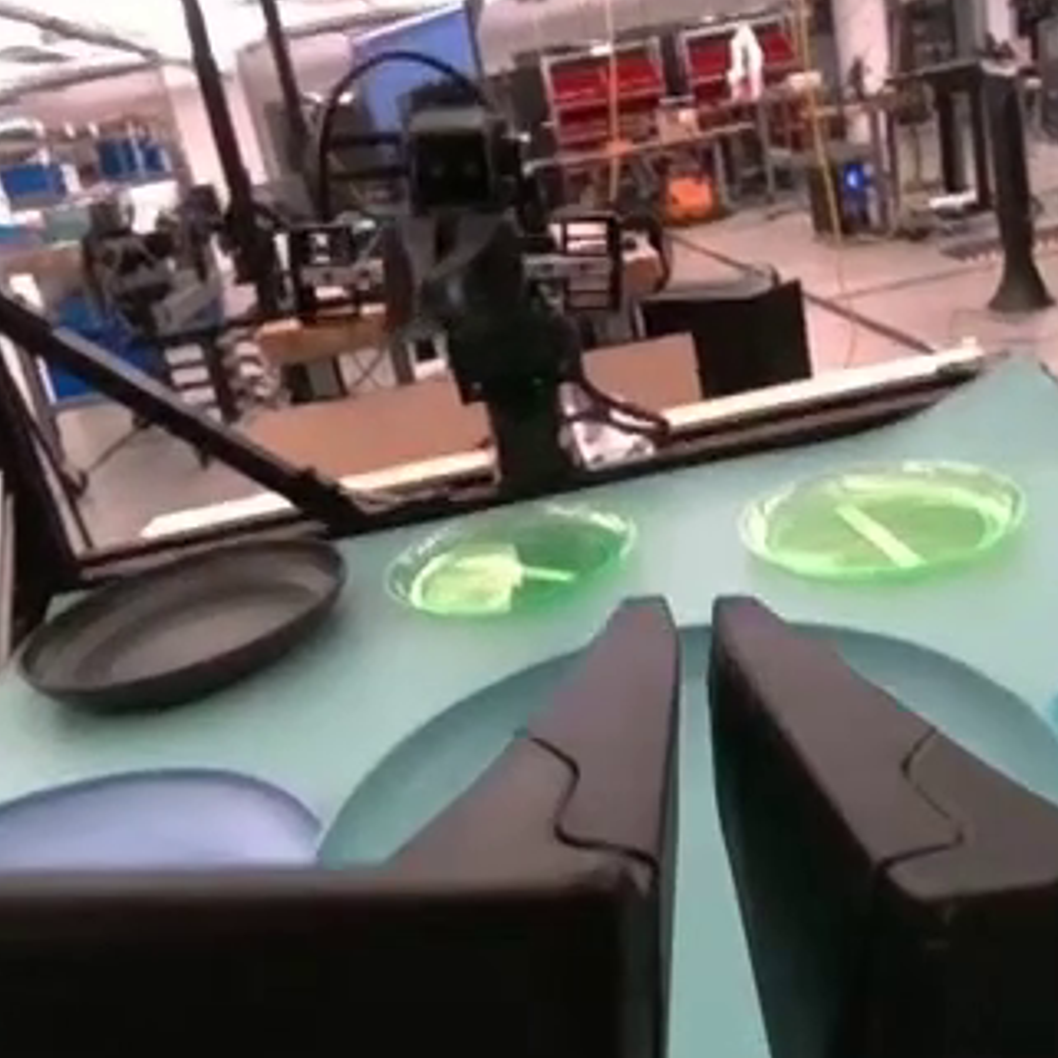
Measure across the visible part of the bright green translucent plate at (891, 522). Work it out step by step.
Physical span ≈ 15.5 cm
Opposite edges: (746, 540), (1024, 507)
Span in pixels = √((1024 - 746)² + (540 - 507)²) = 280 px
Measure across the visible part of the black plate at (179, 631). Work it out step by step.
Physical span ≈ 18.3 cm
Opposite edges: (34, 685), (345, 574)
Span in pixels = √((345 - 34)² + (685 - 574)²) = 330 px
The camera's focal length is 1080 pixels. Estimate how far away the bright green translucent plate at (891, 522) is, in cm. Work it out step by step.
Depth = focal length · physical span / span in pixels = 1080 · 15.5 / 280 = 59.8 cm
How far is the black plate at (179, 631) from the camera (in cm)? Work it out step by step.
Depth = focal length · physical span / span in pixels = 1080 · 18.3 / 330 = 59.9 cm
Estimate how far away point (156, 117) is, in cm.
383.1
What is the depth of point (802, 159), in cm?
436.3
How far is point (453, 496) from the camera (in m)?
0.778
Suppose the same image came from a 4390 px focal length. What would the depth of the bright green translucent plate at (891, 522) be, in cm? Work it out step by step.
Depth = focal length · physical span / span in pixels = 4390 · 15.5 / 280 = 243.0 cm
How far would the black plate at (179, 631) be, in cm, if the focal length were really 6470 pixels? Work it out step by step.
Depth = focal length · physical span / span in pixels = 6470 · 18.3 / 330 = 358.8 cm
